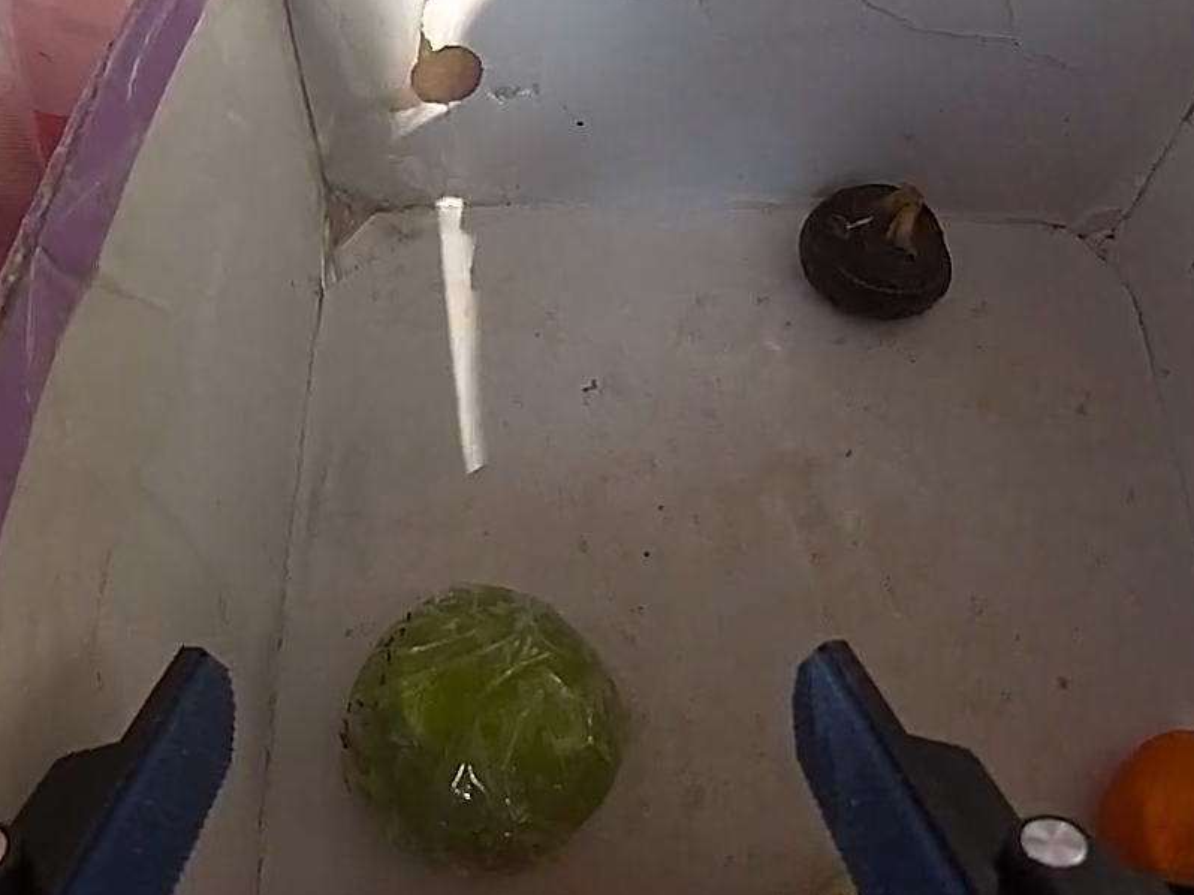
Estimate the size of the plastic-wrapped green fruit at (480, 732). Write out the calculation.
Physical span: about 5.4 cm
Edge pixels: (388, 825), (579, 634)
Span in the image = sqrt((579 - 388)^2 + (825 - 634)^2) = 270 px
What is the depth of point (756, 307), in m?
0.239
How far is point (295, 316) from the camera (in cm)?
22.3
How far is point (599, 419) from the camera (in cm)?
22.7
